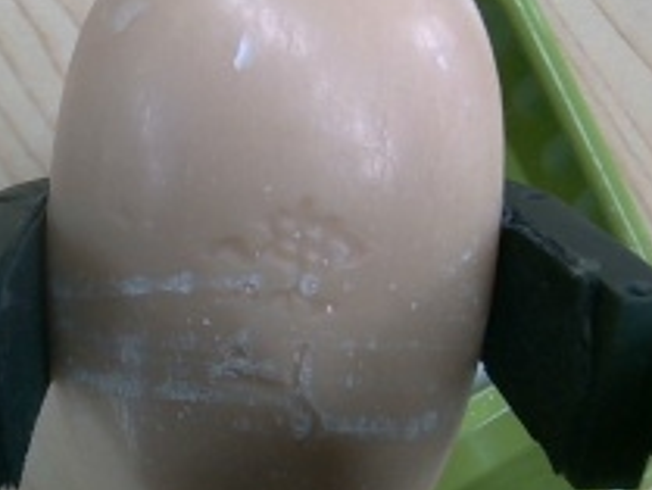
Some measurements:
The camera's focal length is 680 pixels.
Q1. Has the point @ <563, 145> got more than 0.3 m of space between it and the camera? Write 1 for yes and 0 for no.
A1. 0

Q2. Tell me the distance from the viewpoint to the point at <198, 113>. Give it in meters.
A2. The camera sees the point at <198, 113> at a depth of 0.072 m.

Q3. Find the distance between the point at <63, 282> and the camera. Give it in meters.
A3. The camera sees the point at <63, 282> at a depth of 0.082 m.

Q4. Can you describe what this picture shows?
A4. A close-up of a smooth, rounded beige object with pale scuff marks between two dark gripper fingers, with a green plastic item and light wood behind it.

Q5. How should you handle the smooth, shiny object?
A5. Grip it gently but firmly.

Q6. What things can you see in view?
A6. I can see a smooth beige object, two dark gripper fingers, a green plastic item and a light wooden surface.

